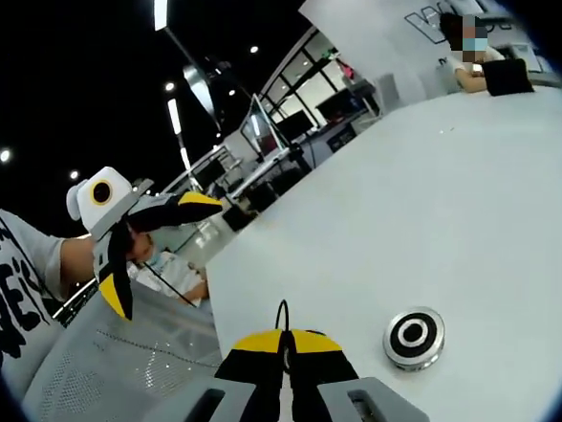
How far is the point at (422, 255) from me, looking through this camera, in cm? 15.2 cm
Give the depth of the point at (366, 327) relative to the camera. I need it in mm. 131 mm
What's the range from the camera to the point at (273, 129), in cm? 66.5 cm
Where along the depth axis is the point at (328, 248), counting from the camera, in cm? 26.4 cm
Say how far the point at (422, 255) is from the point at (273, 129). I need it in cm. 62.6 cm
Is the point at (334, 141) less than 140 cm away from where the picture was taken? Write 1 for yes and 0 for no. 0
